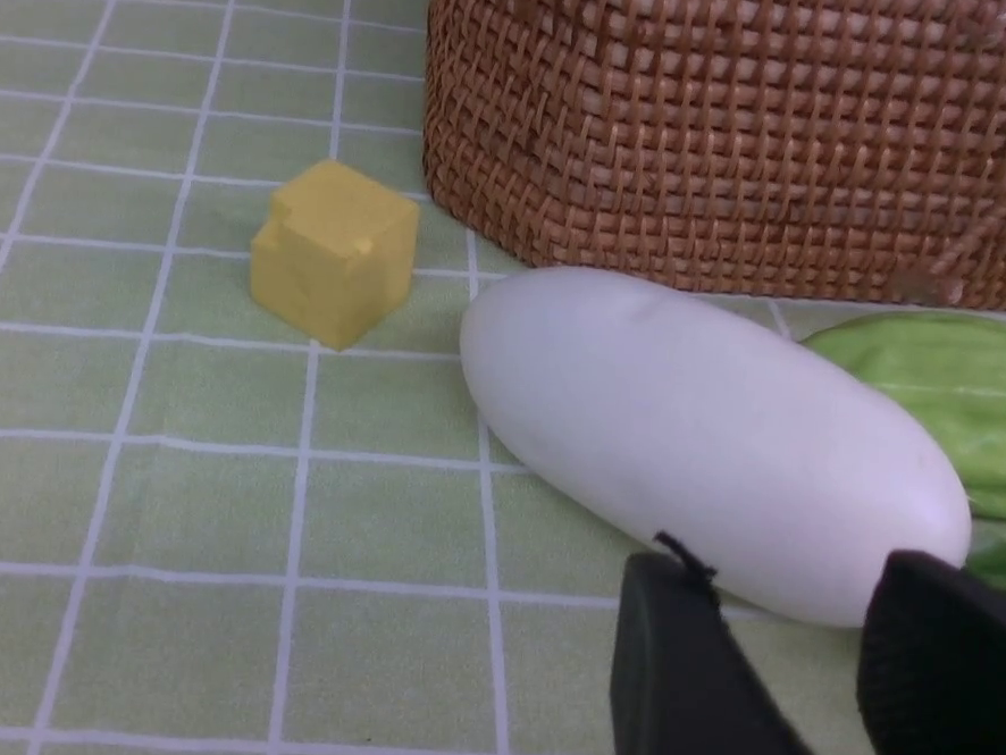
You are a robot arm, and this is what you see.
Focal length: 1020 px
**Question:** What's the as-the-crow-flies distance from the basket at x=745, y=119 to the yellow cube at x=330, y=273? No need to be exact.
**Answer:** 5 inches.

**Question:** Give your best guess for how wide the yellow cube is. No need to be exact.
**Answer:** 2 inches.

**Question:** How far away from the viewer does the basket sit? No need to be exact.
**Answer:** 11 inches.

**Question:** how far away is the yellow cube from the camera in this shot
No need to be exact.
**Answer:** 11 inches.

